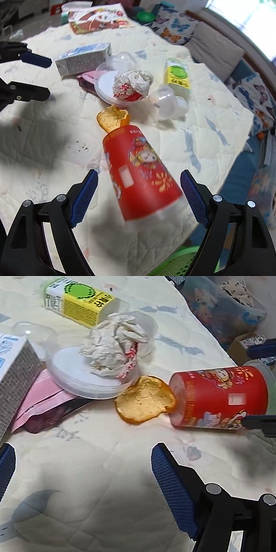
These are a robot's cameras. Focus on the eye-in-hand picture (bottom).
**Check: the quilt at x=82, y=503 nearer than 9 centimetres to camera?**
No

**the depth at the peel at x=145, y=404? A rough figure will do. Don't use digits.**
Twenty-three centimetres

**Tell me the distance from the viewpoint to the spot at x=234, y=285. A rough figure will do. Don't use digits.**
Eighty-eight centimetres

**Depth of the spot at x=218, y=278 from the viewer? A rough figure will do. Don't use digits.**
One hundred three centimetres

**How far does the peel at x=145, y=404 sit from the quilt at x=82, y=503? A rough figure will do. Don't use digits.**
Twelve centimetres

